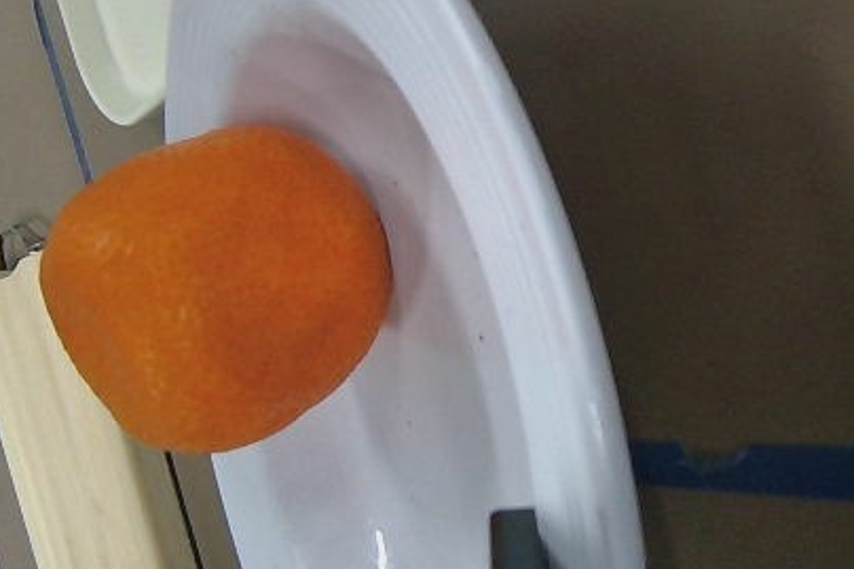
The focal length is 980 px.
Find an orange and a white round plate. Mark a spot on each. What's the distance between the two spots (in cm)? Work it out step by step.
Orange: at (216, 276), depth ≈ 19.7 cm
White round plate: at (324, 22), depth ≈ 18.2 cm
Difference across the image ≈ 5.4 cm
Depth difference = 19.7 - 18.2 = 1.5 cm
Straight-line distance = sqrt(difference across the image^2 + depth difference^2) = sqrt(5.4^2 + 1.5^2) = 5.6 cm
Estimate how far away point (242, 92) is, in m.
0.223
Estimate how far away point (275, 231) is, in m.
0.205
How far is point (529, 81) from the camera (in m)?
0.195
